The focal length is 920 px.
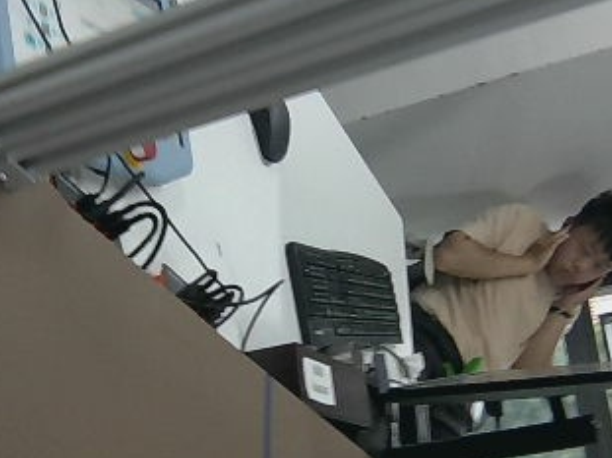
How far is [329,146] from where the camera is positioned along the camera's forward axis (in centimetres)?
154.8

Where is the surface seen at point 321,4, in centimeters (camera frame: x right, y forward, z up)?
(0.7, 44.7, 10.7)

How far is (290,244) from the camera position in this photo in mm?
1257

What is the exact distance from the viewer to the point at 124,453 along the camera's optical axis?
62.2cm

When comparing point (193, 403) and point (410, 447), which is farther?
point (410, 447)

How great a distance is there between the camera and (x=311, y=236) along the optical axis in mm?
1364

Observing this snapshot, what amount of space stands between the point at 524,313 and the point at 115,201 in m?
1.901

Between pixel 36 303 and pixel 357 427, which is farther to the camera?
pixel 357 427

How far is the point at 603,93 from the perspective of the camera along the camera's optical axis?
2.418m

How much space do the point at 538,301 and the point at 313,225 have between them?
138.4cm

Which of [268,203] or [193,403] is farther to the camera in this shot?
[268,203]

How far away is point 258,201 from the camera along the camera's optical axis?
1.205m

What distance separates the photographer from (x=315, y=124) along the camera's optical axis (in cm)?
150.6

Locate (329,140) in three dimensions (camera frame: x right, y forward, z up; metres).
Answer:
(0.039, 1.554, 0.148)

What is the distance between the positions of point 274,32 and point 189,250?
506 millimetres

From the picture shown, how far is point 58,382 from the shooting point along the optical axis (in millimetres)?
572

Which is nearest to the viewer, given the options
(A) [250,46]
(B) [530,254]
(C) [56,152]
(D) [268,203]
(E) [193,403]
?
(A) [250,46]

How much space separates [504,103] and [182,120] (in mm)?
2034

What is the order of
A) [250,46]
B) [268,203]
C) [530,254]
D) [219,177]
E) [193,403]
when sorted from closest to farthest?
[250,46] → [193,403] → [219,177] → [268,203] → [530,254]

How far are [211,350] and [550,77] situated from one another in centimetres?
180.2

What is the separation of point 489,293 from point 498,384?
155.5 cm

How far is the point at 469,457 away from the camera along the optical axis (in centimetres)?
129.4

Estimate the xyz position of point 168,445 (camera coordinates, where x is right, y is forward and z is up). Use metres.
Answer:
(-0.103, 0.674, -0.162)
